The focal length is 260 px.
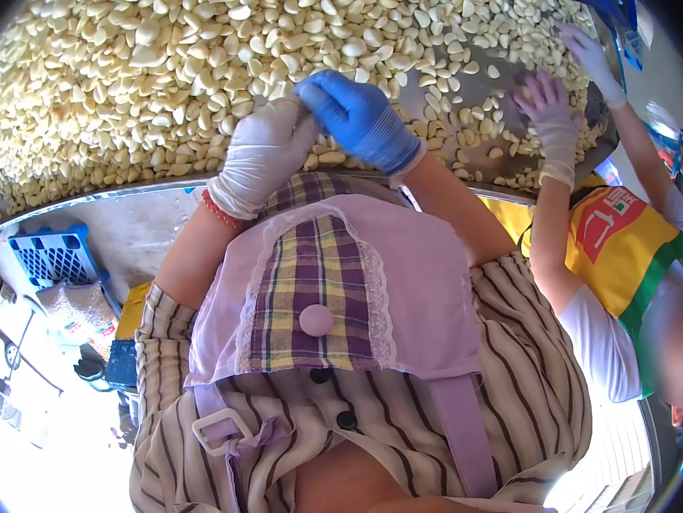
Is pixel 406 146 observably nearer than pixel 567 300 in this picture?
Yes

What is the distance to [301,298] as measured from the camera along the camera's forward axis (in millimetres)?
152

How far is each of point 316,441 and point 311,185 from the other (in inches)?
9.85

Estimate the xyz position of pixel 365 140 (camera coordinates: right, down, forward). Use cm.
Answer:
(2.3, -10.7, 22.5)

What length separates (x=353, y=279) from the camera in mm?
171

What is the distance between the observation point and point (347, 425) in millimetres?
128

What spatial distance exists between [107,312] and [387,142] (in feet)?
9.278

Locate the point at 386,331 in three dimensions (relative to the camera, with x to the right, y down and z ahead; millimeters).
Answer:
(26, 44, 147)

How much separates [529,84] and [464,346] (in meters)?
0.502

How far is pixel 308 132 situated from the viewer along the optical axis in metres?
0.230

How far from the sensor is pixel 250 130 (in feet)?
0.689

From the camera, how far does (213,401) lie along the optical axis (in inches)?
5.11

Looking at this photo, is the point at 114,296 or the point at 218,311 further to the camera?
the point at 114,296

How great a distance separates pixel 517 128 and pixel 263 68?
0.470 metres

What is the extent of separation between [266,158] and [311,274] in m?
0.117

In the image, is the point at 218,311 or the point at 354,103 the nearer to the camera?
the point at 218,311

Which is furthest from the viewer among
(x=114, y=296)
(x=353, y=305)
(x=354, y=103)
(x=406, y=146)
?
(x=114, y=296)

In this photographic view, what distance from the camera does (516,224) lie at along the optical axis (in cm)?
55.5

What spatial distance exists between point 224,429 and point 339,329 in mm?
97

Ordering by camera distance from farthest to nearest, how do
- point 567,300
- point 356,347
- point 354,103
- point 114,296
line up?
point 114,296 → point 567,300 → point 354,103 → point 356,347

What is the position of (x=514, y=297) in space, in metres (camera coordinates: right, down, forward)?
(0.177, 0.040, 0.223)

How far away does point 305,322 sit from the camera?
0.456 feet

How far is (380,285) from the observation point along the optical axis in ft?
0.550
